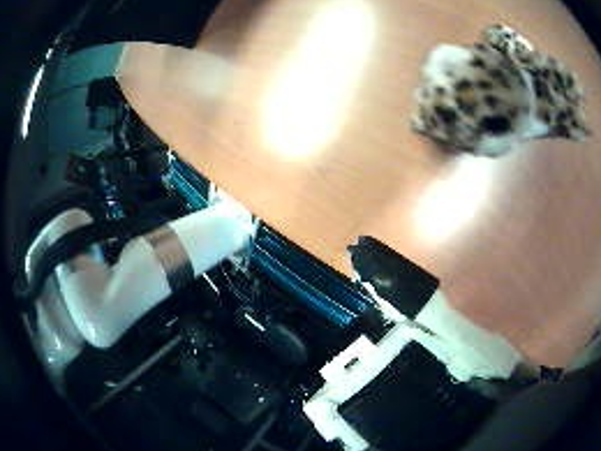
**In this picture, how far from the camera is the surface at (368, 172)?
[A] 0.149 m
[B] 0.074 m**
[A]

**Camera-to-surface at (218, 135) range?
[A] 0.112 m
[B] 0.055 m
[C] 0.027 m
[D] 0.231 m**
[D]

**How far into the scene is the surface at (317, 255), counting from the camera?
[A] 0.146 m
[B] 0.331 m
[C] 0.220 m
[D] 0.097 m**
[C]

